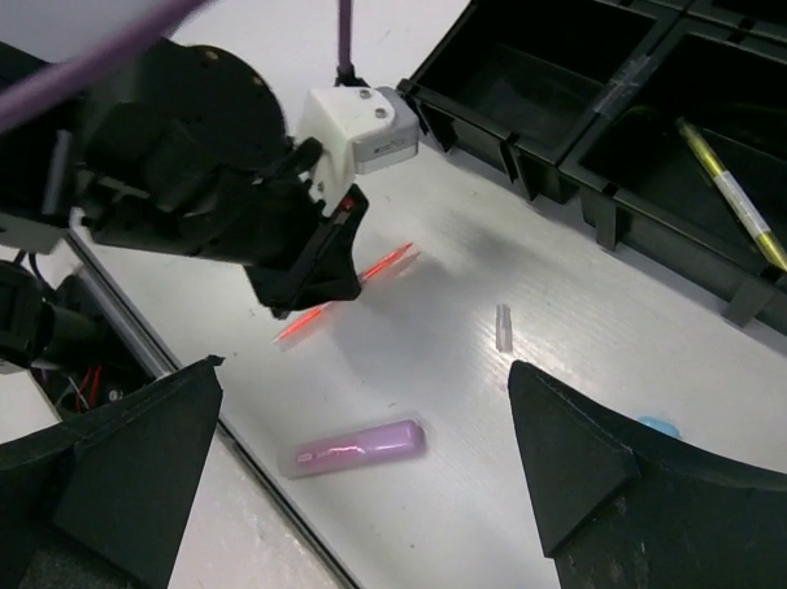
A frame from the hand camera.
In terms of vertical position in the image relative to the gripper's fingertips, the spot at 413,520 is further down.
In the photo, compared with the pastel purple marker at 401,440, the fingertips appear higher.
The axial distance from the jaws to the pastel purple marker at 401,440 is 3 in.
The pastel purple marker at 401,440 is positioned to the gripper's right.
